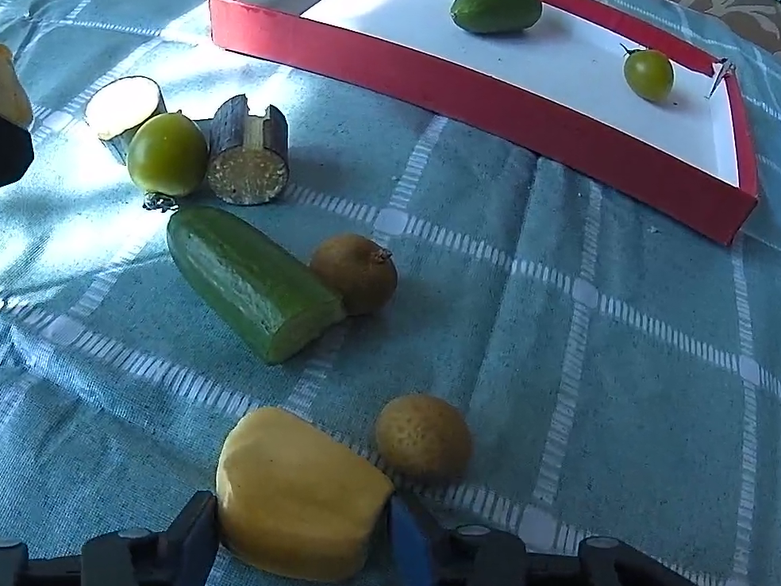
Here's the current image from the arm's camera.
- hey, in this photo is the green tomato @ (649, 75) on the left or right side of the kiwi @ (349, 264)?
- right
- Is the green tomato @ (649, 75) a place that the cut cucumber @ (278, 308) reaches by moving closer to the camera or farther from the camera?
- farther
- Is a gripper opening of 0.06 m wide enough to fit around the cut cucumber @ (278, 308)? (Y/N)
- Y
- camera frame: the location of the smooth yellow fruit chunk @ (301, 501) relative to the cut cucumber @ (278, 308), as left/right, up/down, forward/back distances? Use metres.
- right 0.007 m, down 0.049 m, back 0.049 m
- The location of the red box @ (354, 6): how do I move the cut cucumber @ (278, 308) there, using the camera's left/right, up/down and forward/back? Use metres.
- right 0.042 m, up 0.224 m, forward 0.166 m
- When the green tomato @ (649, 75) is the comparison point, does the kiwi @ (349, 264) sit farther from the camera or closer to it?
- closer
